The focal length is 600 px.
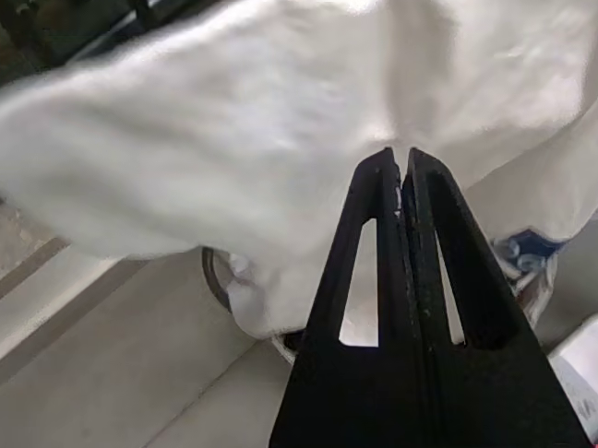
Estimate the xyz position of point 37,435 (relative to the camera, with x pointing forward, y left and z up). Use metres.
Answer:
(1.029, 0.423, -0.344)

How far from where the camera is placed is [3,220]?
0.844m

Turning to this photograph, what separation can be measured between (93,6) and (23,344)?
0.566 m

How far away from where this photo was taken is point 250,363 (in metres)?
1.020

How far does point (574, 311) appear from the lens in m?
0.968

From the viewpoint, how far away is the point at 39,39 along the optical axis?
2.364 ft

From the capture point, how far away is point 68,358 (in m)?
1.060

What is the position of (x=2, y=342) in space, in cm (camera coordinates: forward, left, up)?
(98.4, 46.0, -18.4)

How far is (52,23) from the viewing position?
28.81 inches

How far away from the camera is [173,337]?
3.443 feet

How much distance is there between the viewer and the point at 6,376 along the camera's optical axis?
105.0 cm

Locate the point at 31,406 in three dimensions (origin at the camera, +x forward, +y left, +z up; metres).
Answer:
(1.044, 0.439, -0.300)

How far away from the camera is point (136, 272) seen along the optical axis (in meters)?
1.079
